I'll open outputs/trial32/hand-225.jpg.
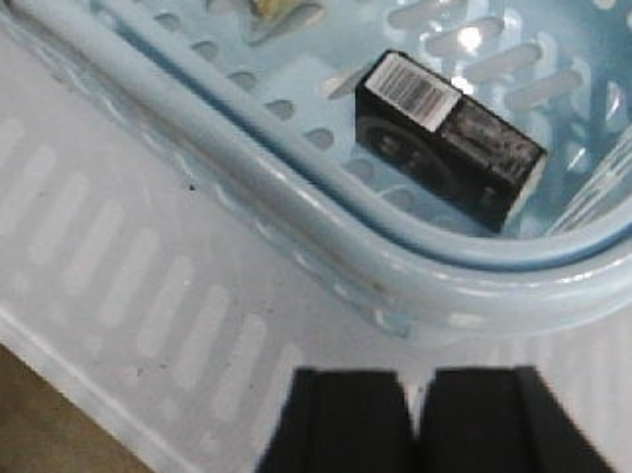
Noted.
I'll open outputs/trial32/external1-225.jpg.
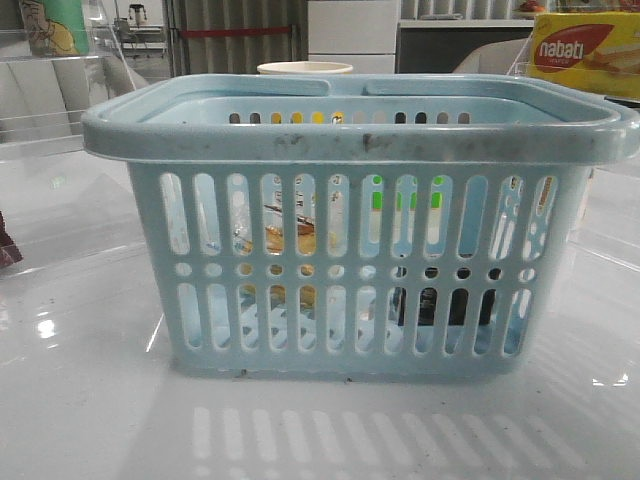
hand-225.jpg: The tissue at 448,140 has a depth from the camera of 13.9 inches.
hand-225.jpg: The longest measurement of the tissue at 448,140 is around 2.9 inches.
